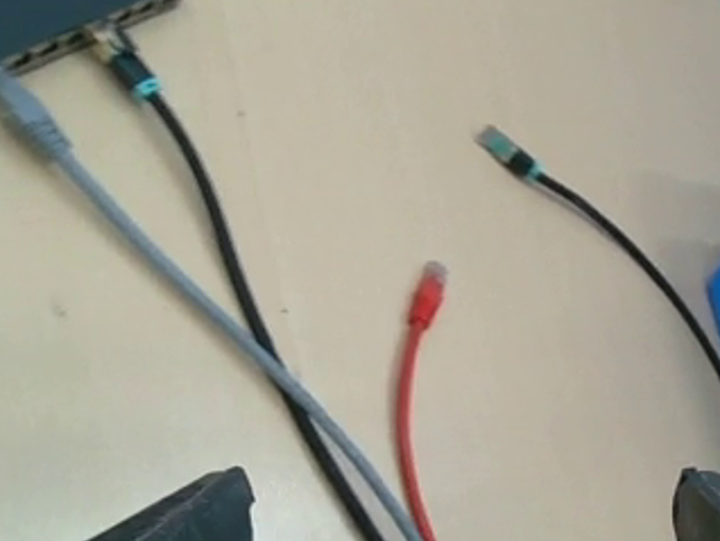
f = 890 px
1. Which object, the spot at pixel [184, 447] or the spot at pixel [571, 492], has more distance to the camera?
spot at pixel [571, 492]
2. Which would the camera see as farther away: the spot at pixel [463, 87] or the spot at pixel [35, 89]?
spot at pixel [463, 87]
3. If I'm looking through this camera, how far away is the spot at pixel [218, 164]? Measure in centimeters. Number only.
43.6
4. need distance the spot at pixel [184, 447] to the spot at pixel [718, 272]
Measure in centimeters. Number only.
44.0
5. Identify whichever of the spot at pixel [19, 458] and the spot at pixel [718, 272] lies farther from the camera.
spot at pixel [718, 272]
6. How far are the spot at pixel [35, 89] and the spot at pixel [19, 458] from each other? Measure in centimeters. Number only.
15.8
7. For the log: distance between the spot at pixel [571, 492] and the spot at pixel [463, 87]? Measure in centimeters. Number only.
26.1
